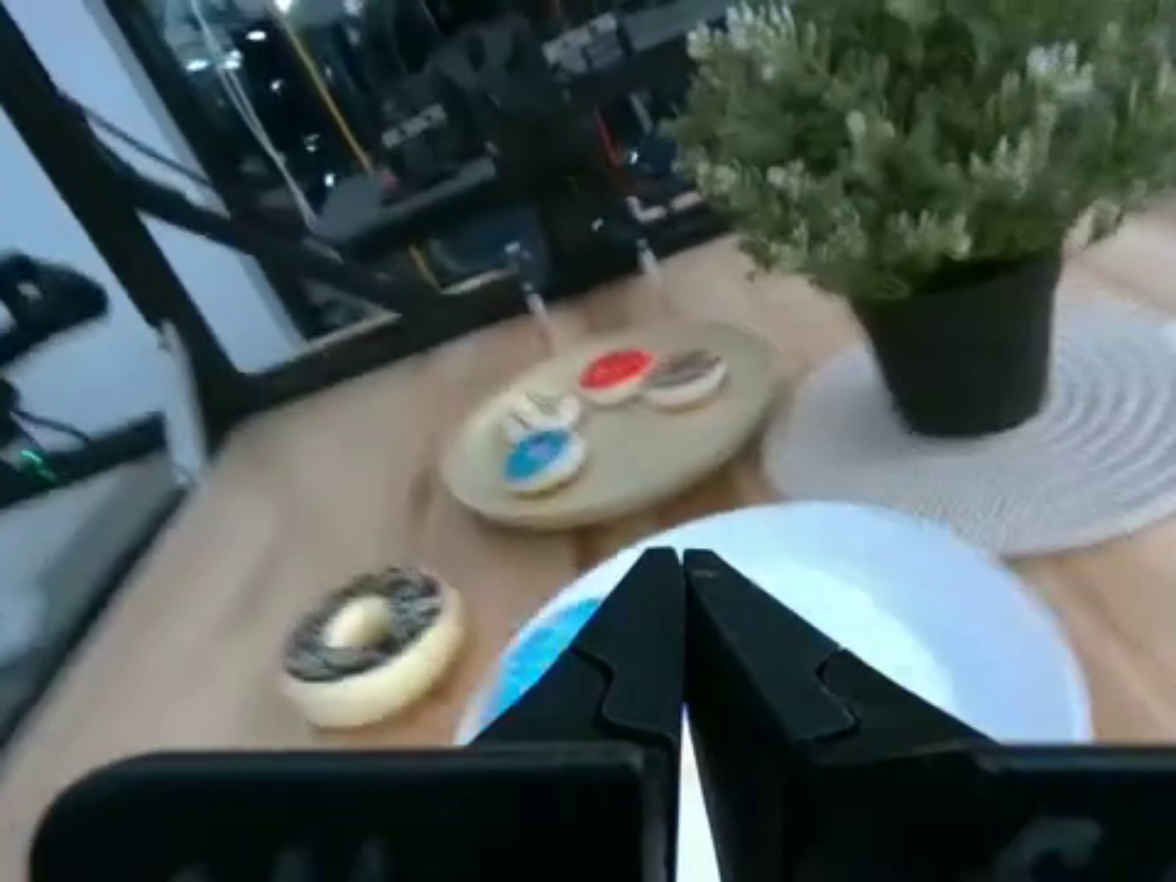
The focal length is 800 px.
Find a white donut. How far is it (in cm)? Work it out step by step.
Location: (371, 648)
Edge pixels: (302, 710), (444, 585)
Span in pixels = √((444 - 302)² + (710 - 585)²) = 189 px
True span ≈ 7.6 cm
Distance = focal length × true span / span in pixels = 800 × 7.6 / 189 = 32.2 cm
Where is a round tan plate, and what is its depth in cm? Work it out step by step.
Location: (655, 449)
Edge pixels: (444, 481), (772, 371)
Span in pixels = √((772 - 444)² + (481 - 371)²) = 346 px
True span ≈ 19.4 cm
Distance = focal length × true span / span in pixels = 800 × 19.4 / 346 = 44.9 cm
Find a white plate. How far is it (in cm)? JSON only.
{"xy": [922, 603], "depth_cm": 27.3}
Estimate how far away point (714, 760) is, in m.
0.08
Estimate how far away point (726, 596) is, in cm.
8.8
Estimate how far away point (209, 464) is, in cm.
69.9
